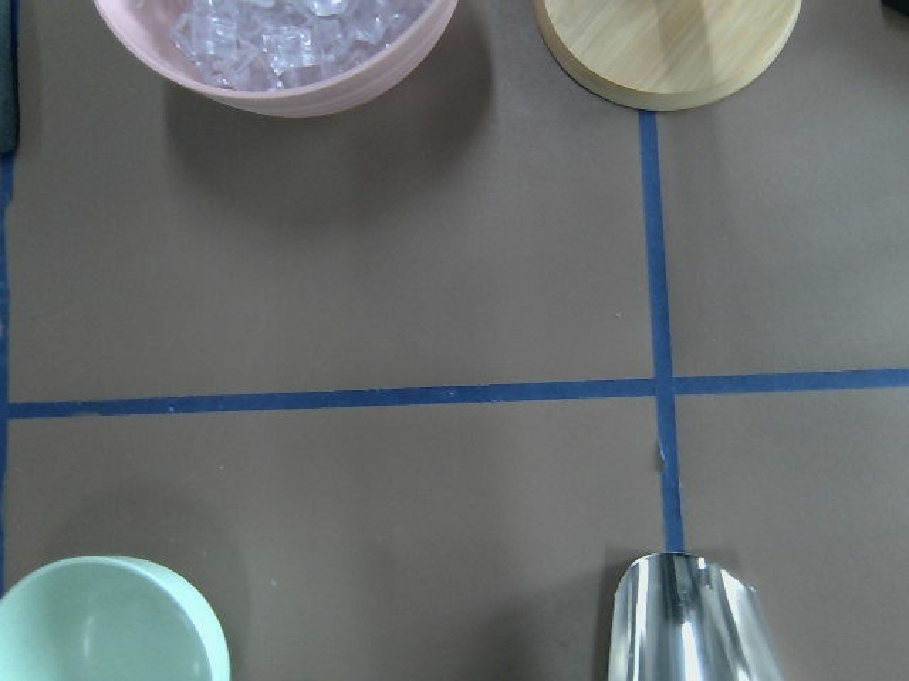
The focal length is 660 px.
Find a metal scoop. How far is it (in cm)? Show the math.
Pixel: (686, 617)
Opposite edges: (614, 617), (761, 617)
Span in the image = 761 - 614 = 147 px
True span ≈ 8.0 cm
Distance = focal length · true span / span in the image = 660 · 8.0 / 147 = 35.9 cm
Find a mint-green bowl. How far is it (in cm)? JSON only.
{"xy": [90, 617], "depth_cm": 38.9}
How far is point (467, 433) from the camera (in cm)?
37.8
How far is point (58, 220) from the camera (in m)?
0.418
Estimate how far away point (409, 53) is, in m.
0.345
